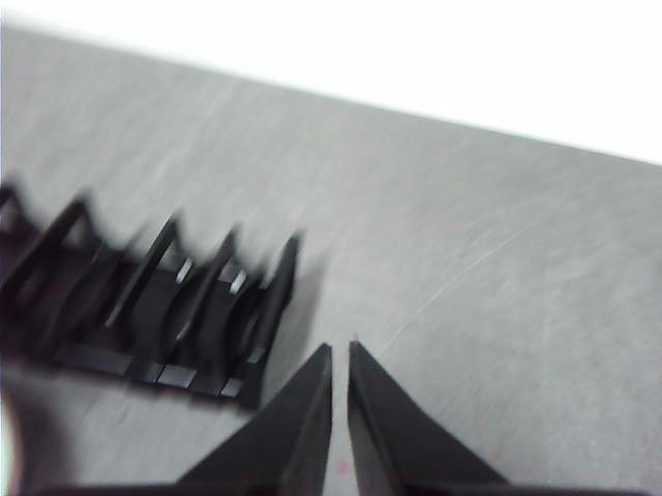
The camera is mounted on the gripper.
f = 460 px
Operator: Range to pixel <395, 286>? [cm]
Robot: 45.9 centimeters
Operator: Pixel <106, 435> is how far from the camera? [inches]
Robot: 12.6 inches
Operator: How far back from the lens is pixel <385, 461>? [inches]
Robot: 2.8 inches
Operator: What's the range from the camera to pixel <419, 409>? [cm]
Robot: 8.7 centimeters
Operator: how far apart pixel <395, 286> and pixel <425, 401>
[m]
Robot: 0.120 meters
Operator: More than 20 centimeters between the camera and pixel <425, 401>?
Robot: yep
